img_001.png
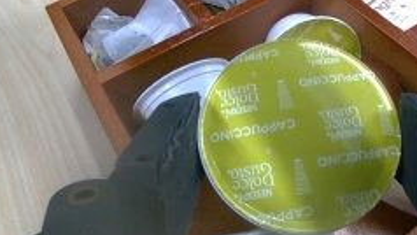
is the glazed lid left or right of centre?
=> right
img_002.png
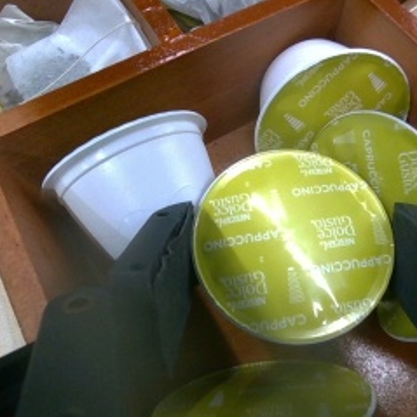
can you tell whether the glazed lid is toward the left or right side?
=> right
